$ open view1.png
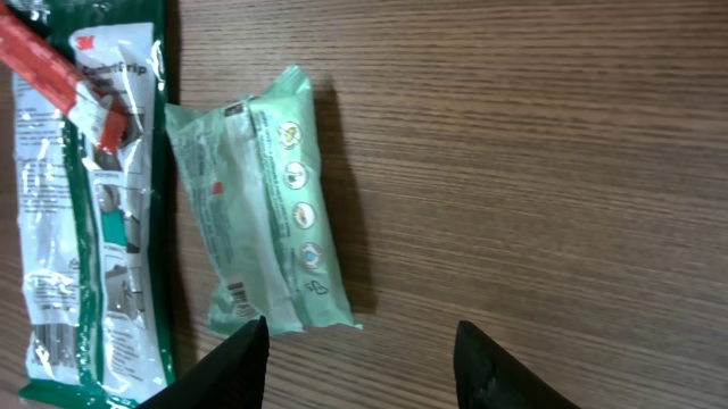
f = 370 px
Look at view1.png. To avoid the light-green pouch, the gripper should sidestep right.
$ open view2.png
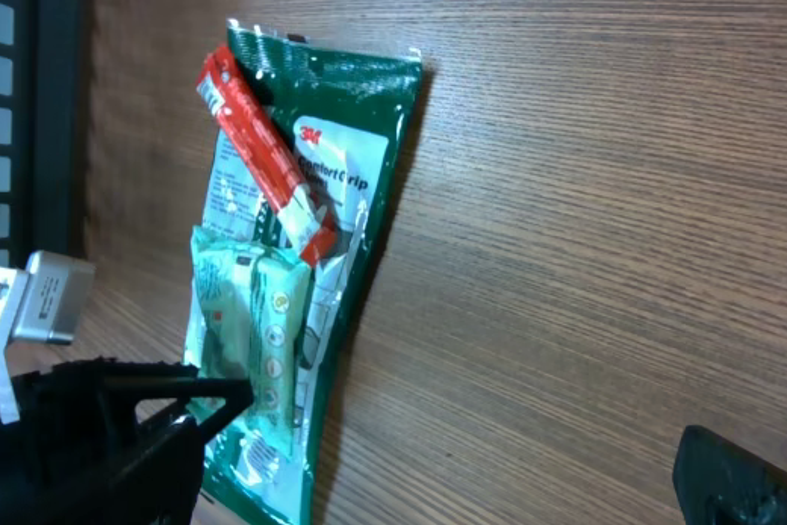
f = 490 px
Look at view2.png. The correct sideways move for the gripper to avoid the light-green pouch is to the right.
